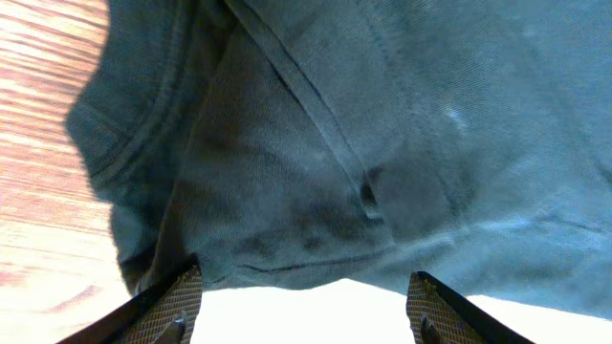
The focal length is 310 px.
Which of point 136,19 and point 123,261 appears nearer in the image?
point 136,19

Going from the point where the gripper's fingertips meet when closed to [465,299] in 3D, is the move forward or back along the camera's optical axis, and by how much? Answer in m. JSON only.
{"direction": "back", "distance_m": 0.023}

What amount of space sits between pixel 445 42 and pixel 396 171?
45 millimetres

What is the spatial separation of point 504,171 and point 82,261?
17.2 centimetres

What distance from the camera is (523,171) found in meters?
0.115

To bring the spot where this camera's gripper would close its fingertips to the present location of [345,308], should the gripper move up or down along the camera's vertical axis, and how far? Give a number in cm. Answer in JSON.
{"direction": "down", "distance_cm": 3.3}

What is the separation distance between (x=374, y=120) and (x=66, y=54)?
3.92 inches

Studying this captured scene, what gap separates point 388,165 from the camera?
11.2cm

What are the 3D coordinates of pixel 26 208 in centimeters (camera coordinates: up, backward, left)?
(-1.4, -11.7, 10.7)

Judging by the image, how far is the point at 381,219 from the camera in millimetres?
118

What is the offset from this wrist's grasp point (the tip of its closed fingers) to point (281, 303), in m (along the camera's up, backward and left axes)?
(-0.029, -0.053, 0.011)

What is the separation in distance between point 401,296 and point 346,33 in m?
0.122

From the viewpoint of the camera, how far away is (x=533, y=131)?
11.2 cm

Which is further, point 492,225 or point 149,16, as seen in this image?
point 492,225

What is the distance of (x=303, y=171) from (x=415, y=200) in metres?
0.043

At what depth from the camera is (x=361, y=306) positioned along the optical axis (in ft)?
0.499

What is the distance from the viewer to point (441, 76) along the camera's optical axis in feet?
0.330

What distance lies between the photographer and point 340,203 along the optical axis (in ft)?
0.378

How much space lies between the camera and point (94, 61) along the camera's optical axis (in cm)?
9.7

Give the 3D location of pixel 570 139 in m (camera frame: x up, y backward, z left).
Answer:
(0.012, -0.115, -0.099)

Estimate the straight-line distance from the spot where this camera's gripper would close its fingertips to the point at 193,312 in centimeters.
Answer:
3.4

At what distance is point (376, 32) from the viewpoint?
9.5 cm

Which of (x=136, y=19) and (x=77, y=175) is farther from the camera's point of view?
(x=77, y=175)

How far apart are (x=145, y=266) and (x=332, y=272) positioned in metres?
0.076

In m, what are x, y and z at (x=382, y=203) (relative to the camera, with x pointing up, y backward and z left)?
(-0.011, -0.115, -0.028)
